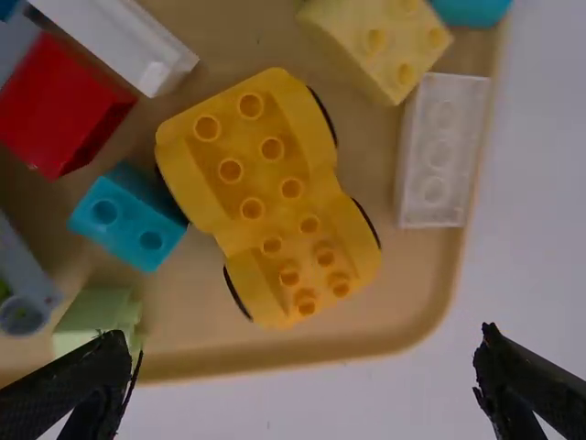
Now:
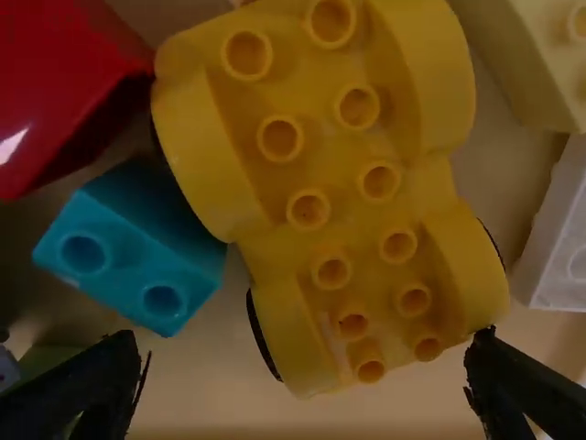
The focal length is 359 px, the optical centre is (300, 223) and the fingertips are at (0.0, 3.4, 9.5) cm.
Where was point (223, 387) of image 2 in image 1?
[210, 319]
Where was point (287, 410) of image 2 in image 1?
[258, 334]
